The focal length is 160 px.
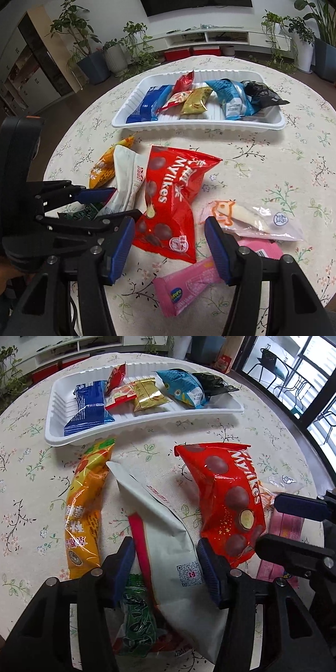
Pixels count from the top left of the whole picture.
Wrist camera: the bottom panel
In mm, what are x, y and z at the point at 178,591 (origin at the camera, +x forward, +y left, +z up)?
(85, -7, -52)

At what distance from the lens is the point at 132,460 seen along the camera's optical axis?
0.153 m

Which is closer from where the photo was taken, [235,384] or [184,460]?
[184,460]

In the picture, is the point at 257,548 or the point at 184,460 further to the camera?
the point at 184,460

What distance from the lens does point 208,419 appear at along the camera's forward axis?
0.673 ft

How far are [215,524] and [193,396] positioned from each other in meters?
0.185

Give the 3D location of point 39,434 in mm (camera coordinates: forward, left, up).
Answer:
(150, 174, 94)

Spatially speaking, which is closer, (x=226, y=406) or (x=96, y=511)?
(x=96, y=511)

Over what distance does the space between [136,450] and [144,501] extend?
0.079 metres

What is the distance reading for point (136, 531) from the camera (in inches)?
4.32

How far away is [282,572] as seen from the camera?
121mm

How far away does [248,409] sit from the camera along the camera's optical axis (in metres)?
0.252

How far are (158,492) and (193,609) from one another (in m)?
0.101

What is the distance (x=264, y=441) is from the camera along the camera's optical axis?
0.705 feet

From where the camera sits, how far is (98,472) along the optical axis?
0.383 ft

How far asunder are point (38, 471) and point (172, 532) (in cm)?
15.7

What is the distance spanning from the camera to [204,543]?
9.7 centimetres
